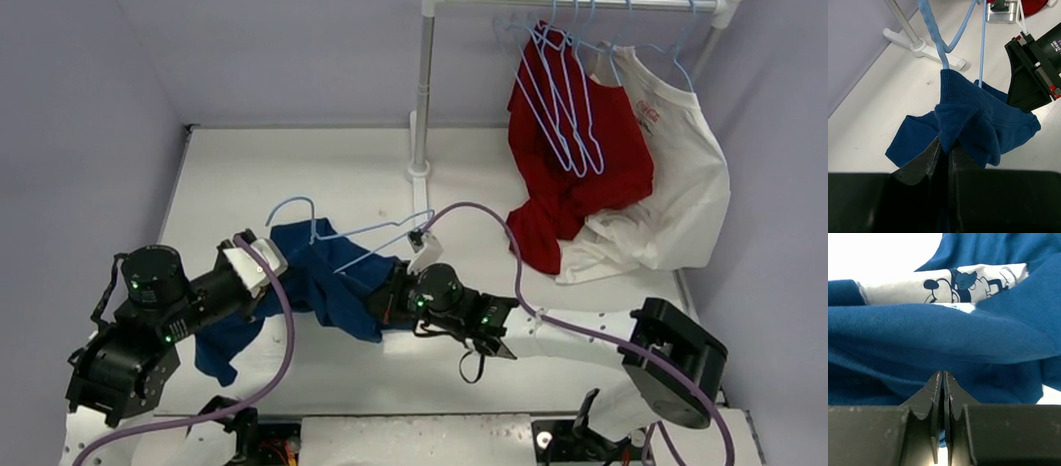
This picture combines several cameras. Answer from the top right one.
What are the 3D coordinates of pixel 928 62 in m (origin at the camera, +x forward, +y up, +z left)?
(0.606, 0.170, 0.051)

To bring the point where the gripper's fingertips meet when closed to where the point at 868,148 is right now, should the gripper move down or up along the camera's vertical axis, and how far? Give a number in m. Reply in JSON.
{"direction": "down", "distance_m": 0.075}

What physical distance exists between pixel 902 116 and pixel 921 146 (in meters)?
0.138

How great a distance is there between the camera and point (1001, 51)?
1.719 ft

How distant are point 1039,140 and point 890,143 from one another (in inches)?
15.20

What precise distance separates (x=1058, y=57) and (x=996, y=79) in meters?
0.270

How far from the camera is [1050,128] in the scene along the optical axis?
40.7 cm

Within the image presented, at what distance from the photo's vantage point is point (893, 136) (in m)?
0.549

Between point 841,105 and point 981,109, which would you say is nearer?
point 981,109

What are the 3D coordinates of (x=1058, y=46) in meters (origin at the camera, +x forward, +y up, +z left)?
(0.226, 0.085, -0.140)

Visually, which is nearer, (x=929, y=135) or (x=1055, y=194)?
(x=1055, y=194)

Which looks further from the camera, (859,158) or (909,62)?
(909,62)

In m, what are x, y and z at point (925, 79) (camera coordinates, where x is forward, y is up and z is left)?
(0.585, 0.113, 0.056)

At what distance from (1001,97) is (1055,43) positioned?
0.798ft

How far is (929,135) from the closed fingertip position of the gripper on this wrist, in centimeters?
32.1

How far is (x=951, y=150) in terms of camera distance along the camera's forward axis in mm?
111

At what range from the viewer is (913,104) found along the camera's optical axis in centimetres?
56.7

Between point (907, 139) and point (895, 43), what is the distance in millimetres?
391

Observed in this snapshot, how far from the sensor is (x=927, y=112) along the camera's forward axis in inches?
21.19

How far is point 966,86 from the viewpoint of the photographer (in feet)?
0.444

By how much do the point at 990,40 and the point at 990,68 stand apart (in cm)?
9.6

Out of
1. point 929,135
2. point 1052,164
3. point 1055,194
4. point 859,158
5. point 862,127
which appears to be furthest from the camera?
point 862,127

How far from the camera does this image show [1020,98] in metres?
0.275

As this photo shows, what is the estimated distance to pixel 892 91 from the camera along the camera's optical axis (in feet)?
2.023

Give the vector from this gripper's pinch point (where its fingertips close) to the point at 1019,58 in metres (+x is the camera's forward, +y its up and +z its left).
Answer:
(0.100, 0.098, -0.099)

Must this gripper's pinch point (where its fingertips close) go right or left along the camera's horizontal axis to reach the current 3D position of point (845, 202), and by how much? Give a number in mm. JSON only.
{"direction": "left", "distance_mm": 18}

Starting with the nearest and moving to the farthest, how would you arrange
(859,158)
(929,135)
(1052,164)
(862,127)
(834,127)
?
(1052,164), (929,135), (859,158), (862,127), (834,127)
